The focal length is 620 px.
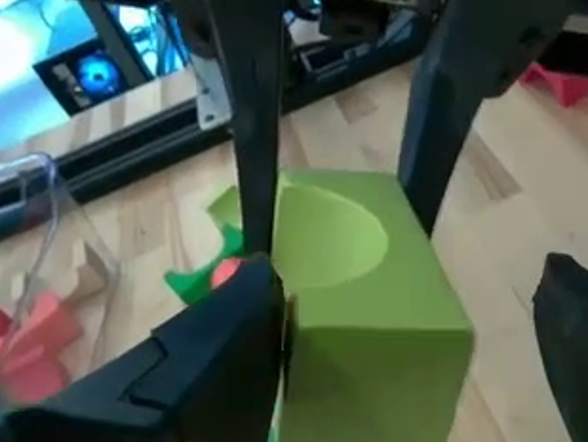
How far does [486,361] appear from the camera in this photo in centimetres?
33.5

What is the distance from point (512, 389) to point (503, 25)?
23.0 cm

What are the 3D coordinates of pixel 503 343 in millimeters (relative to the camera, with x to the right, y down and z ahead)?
(117, 68, 338)

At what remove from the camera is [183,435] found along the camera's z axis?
0.206 feet

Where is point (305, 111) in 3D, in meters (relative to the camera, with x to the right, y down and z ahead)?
(0.012, -0.103, 0.574)

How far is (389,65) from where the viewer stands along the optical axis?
1.863 ft

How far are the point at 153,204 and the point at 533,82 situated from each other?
13.47 inches

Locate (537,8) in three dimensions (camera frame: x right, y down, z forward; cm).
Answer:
(5.9, -5.2, 14.2)

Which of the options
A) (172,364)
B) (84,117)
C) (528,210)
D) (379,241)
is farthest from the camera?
(84,117)

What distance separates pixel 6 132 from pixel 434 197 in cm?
293.3

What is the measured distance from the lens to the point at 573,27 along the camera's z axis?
6.56 inches

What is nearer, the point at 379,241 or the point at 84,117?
the point at 379,241

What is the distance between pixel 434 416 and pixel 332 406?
0.059ft

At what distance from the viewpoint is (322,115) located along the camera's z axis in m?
0.558

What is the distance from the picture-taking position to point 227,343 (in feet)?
0.246

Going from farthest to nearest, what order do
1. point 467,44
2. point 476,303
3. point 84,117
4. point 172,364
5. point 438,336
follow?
point 84,117 > point 476,303 > point 467,44 > point 438,336 > point 172,364

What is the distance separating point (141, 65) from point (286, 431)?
1916 mm

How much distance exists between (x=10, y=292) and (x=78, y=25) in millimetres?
1702

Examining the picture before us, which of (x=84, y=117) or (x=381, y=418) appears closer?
(x=381, y=418)

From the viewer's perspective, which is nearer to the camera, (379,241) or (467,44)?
(379,241)

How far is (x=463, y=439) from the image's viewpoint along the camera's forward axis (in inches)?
12.30

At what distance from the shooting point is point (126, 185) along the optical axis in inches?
23.53

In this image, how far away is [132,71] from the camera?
6.143ft
